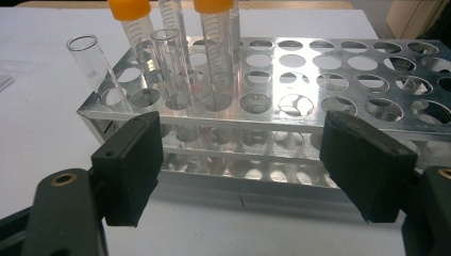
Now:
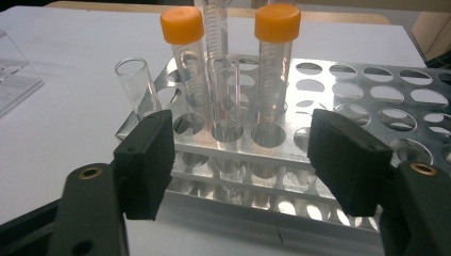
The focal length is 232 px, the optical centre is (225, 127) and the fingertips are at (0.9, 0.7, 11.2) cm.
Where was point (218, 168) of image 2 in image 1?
[180, 136]
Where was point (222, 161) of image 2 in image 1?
[181, 129]
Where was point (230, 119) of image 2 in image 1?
[183, 90]
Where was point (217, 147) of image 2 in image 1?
[174, 115]
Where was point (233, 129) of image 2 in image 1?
[186, 98]
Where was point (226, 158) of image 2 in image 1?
[186, 125]
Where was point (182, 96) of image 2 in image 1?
[140, 74]
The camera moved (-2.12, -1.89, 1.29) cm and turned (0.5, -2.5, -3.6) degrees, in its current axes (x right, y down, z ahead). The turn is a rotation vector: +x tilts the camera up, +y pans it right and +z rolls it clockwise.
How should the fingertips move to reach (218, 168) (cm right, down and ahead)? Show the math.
In image 1: (180, 136)
Lens distortion: small
With the camera's turn undone = (180, 136) rotated by (-0.5, 2.5, 3.6) degrees = (190, 135)
Disparity in y = 135 - 168 = -33 px
Pixels from centre = 135 - 127 = 8 px
Depth = (focal length · move down - pixels from centre · move ahead) / disparity = (232 · (-1.89) - 8 · 1.29) / (-33) = (-438.48 - 10.32) / (-33) = -448.8 / (-33) = 13.6 cm
Right of the camera = (x - centre x) · depth / focal length = (218 - 225) · 13.6 / 232 = -0.4 cm
Down from the camera = (y - centre y) · depth / focal length = (168 - 127) · 13.6 / 232 = 2.4 cm
From the fingertips = (right, down, depth) - fingertips = (-0.4, 2.4, 13.6) - (0.9, 0.7, 11.2) = (-1.3, 1.7, 2.4) cm
Between the fingers? no
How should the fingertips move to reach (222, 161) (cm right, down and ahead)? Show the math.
In image 1: (181, 129)
Lens distortion: small
With the camera's turn undone = (181, 129) rotated by (-0.5, 2.5, 3.6) degrees = (191, 129)
Disparity in y = 129 - 161 = -32 px
Pixels from centre = 129 - 127 = 2 px
Depth = (focal length · move down - pixels from centre · move ahead) / disparity = (232 · (-1.89) - 2 · 1.29) / (-32) = (-438.48 - 2.58) / (-32) = -441.06 / (-32) = 13.8 cm
Right of the camera = (x - centre x) · depth / focal length = (222 - 225) · 13.8 / 232 = -0.2 cm
Down from the camera = (y - centre y) · depth / focal length = (161 - 127) · 13.8 / 232 = 2.0 cm
From the fingertips = (right, down, depth) - fingertips = (-0.2, 2.0, 13.8) - (0.9, 0.7, 11.2) = (-1.1, 1.3, 2.6) cm
Between the fingers? no
